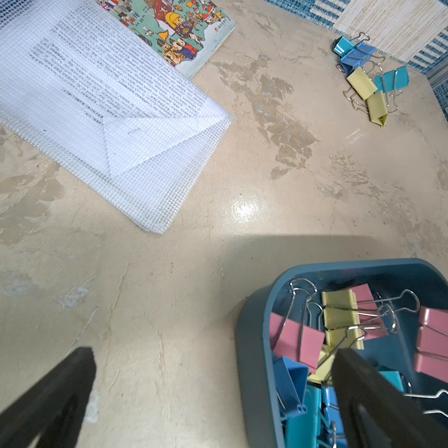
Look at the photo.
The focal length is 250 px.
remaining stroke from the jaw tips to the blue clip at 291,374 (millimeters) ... 59
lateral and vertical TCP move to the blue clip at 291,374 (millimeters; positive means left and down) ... (-56, +99)
